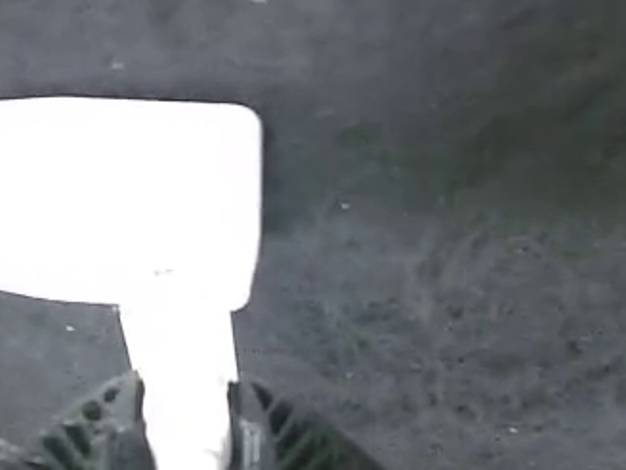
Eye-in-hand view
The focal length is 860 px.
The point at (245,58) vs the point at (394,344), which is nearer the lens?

point at (245,58)

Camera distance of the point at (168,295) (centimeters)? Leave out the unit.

13.1

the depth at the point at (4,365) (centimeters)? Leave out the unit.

17.8

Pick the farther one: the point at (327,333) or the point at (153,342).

point at (327,333)

